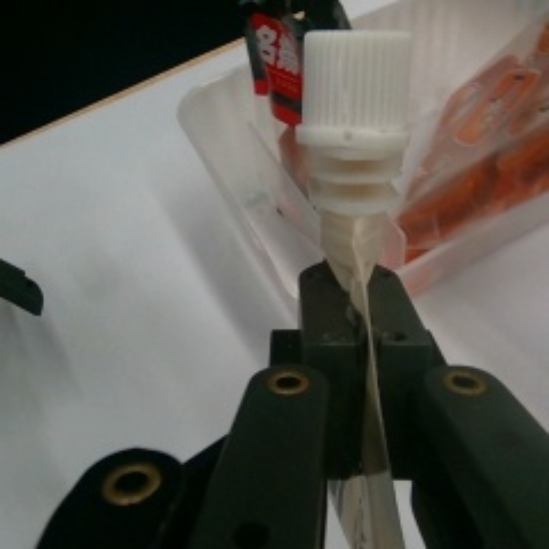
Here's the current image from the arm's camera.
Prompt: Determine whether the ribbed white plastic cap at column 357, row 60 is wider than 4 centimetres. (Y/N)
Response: N

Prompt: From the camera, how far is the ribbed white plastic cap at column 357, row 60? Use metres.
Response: ~0.086 metres

